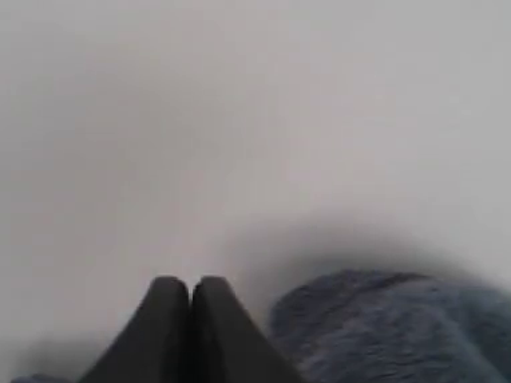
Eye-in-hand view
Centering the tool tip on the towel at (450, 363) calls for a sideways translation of 6.9 cm right.
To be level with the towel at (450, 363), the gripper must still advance 4.3 cm.
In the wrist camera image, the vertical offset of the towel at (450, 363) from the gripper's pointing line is 3.2 cm down.
